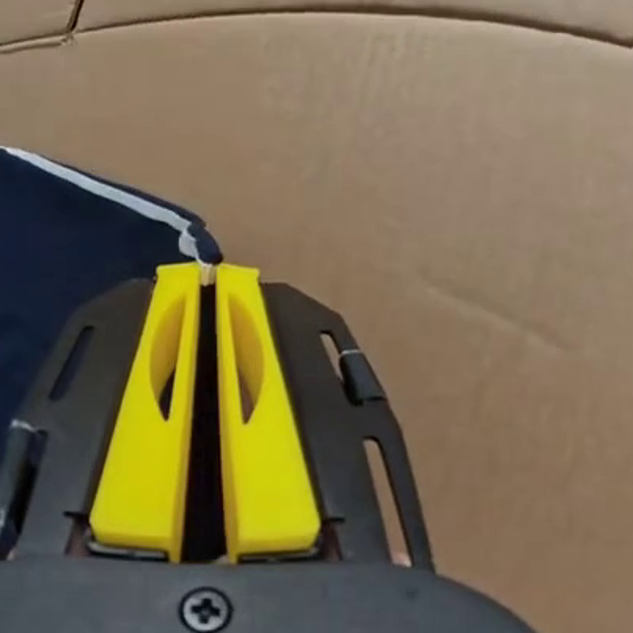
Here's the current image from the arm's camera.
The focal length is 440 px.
Q1. what depth is the point at (x=197, y=109) at
[1] 17.9 cm
[2] 32.0 cm
A1. 2

Q2. Kindly provide the distance between the point at (x=13, y=10) and the point at (x=373, y=212).
[1] 40.7 cm
[2] 63.3 cm
[3] 26.2 cm
A2. 2

Q3. Can you tell me whether the point at (x=71, y=151) or the point at (x=373, y=212) is closer to the camera?
[1] the point at (x=71, y=151)
[2] the point at (x=373, y=212)
A3. 2

Q4. How far off is the point at (x=475, y=13) from whoever took this picture?
[1] 6.9 cm
[2] 12.9 cm
[3] 24.2 cm
[4] 3.7 cm
A4. 3

